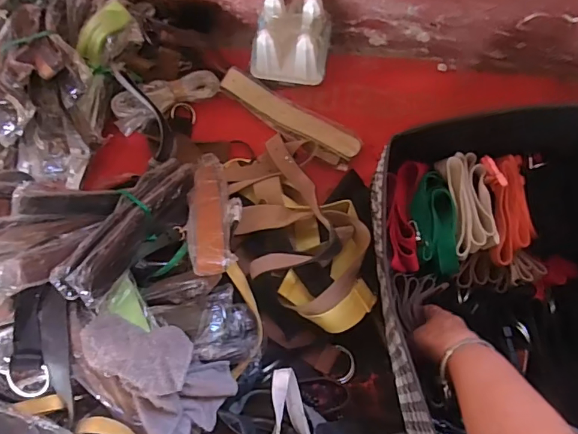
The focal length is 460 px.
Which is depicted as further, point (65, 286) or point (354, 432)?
point (354, 432)

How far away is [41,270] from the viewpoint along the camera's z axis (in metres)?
0.48

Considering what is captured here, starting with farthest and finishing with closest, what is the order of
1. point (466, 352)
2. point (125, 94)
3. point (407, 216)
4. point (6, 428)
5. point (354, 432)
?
point (125, 94) > point (407, 216) > point (354, 432) > point (6, 428) > point (466, 352)

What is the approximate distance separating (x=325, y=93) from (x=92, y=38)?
0.38 meters

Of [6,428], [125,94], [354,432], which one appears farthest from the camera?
[125,94]

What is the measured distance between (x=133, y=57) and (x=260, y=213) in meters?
0.34

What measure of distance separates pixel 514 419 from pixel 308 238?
37.4 cm

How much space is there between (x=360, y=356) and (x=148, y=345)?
31.1 centimetres

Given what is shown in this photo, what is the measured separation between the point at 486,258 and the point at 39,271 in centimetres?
57.0

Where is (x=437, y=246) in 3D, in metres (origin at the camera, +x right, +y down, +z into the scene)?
(0.200, 0.039, 0.623)

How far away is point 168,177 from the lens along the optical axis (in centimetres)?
64.4

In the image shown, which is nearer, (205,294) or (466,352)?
(466,352)

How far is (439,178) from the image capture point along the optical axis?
2.219ft

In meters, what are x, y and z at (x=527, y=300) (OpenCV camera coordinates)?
(0.333, 0.116, 0.644)

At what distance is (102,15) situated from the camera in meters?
0.72

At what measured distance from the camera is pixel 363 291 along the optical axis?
0.64 meters

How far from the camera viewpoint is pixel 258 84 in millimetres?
781

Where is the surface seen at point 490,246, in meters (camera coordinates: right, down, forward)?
(0.276, 0.041, 0.635)

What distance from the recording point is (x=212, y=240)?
1.564ft

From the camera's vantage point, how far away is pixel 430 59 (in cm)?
83.8

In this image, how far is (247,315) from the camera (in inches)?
23.18

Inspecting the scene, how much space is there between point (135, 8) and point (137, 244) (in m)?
0.42

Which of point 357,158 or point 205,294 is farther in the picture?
point 357,158
